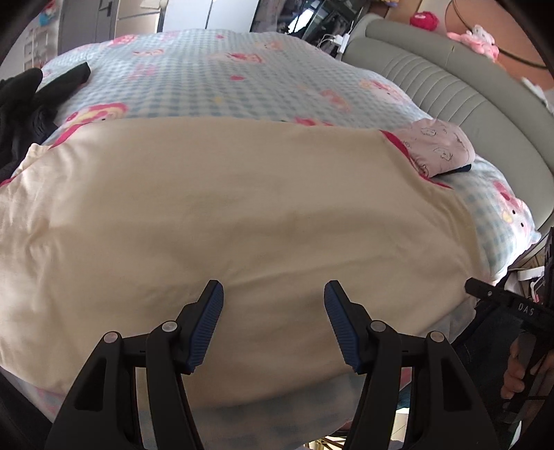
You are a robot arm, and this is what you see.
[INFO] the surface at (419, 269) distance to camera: 16.7 centimeters.
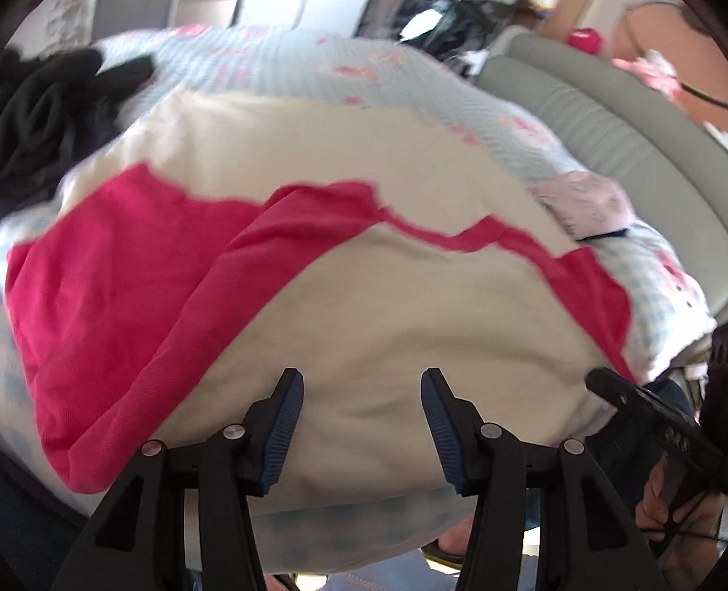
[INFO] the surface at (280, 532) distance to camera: 9.9 centimeters.
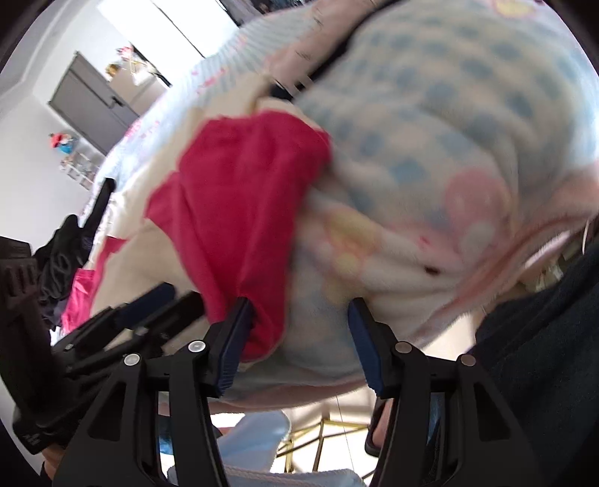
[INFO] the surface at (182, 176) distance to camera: 16.1 centimeters.
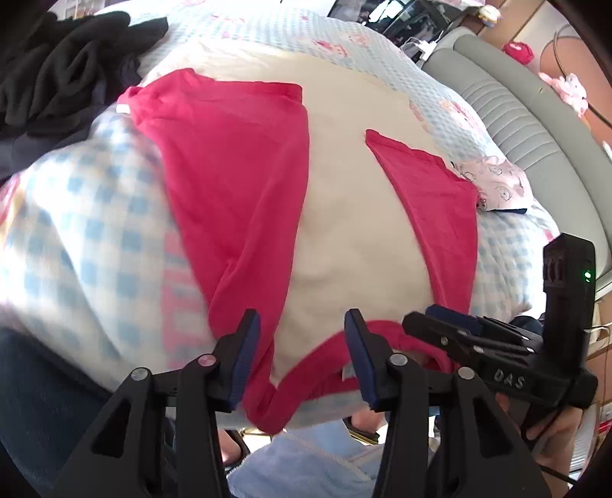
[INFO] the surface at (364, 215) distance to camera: 21.7 centimeters.
